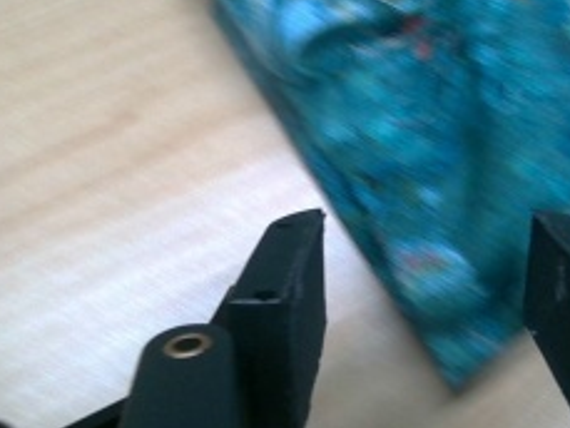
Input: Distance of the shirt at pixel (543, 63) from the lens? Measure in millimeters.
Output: about 140 millimetres
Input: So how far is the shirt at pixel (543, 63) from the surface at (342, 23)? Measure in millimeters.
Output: about 57 millimetres
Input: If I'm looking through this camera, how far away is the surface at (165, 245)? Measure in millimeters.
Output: about 136 millimetres
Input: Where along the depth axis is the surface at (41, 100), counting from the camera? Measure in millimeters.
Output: about 161 millimetres
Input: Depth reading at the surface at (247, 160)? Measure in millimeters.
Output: about 144 millimetres
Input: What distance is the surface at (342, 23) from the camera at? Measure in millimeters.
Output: about 150 millimetres
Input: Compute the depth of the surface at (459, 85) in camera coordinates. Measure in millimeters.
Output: about 142 millimetres
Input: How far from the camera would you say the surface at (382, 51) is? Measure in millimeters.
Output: about 149 millimetres
